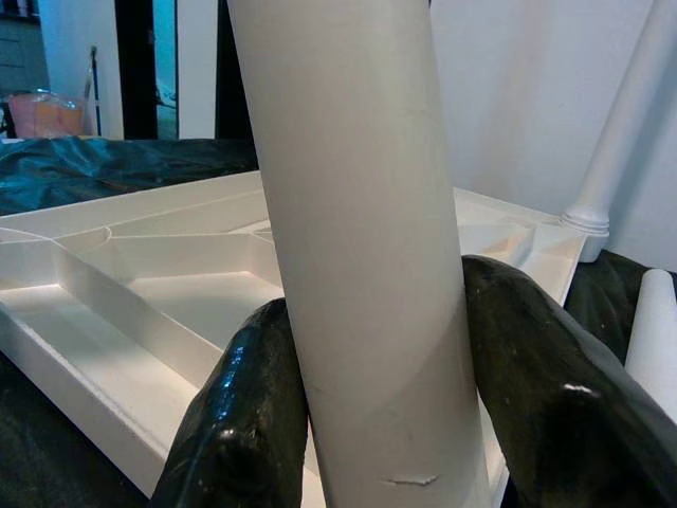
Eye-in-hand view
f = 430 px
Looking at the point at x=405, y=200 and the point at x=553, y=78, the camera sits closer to the point at x=405, y=200.
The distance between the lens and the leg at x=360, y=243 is 71 mm.
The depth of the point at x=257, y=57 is 71 mm.
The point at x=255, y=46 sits 71 mm from the camera.
